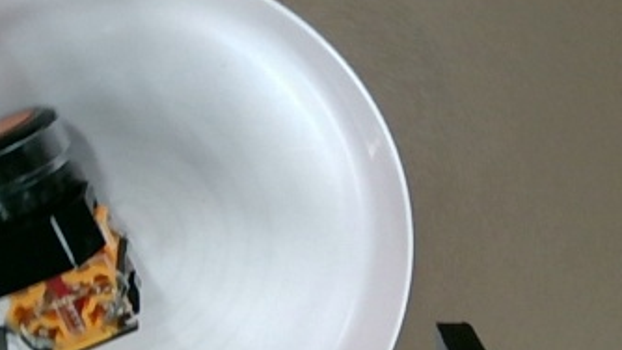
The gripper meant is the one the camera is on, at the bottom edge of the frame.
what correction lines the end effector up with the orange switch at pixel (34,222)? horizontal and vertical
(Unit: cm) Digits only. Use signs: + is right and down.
[-5.1, -1.7]

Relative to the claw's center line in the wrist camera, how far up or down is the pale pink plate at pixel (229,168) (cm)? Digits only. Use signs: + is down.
-2.3

